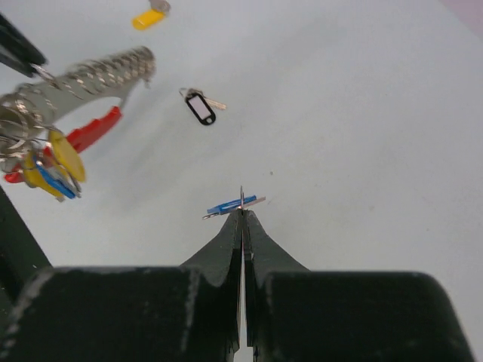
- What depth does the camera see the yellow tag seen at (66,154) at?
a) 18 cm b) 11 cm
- a)
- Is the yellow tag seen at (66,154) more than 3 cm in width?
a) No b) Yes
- a)
